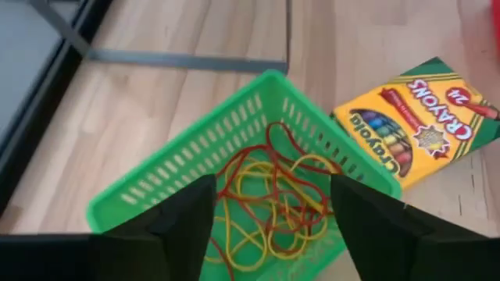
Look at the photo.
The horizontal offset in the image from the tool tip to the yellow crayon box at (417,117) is 0.108 m to the right.
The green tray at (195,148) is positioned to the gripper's left.
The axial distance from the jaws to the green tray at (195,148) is 0.065 m.
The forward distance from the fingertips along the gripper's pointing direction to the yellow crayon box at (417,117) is 0.078 m.
